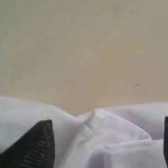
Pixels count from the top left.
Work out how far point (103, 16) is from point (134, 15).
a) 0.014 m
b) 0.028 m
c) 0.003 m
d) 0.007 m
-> b) 0.028 m
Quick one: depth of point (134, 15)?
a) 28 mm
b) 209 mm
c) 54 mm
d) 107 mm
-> b) 209 mm
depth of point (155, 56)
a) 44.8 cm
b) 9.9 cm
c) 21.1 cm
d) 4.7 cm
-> c) 21.1 cm
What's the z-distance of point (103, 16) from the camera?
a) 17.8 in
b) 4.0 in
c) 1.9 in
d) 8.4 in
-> d) 8.4 in
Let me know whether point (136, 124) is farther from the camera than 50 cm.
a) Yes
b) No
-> b) No
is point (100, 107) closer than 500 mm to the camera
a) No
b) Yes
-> b) Yes
